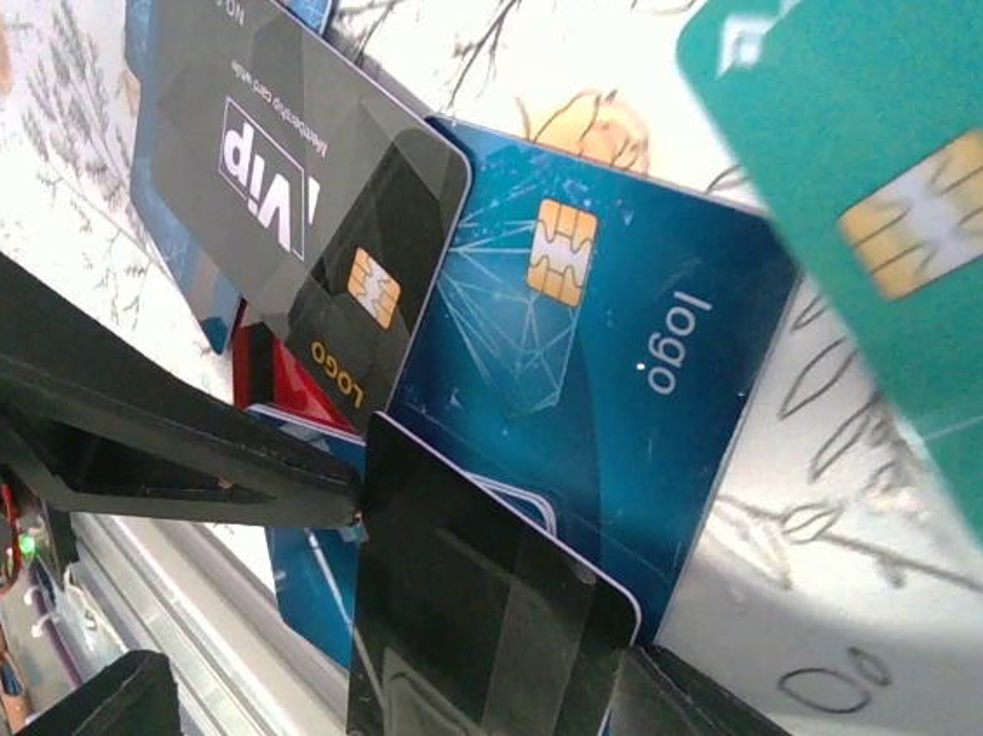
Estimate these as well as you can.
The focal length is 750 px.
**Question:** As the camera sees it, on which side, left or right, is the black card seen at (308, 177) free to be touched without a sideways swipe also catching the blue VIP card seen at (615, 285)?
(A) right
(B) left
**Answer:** (B)

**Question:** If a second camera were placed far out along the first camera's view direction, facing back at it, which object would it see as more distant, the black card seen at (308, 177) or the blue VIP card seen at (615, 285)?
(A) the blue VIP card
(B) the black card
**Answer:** (A)

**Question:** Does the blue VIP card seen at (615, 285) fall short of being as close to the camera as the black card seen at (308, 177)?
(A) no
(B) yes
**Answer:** (A)

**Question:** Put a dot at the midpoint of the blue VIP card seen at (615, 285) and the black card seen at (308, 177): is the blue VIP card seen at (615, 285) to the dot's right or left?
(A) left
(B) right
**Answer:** (B)

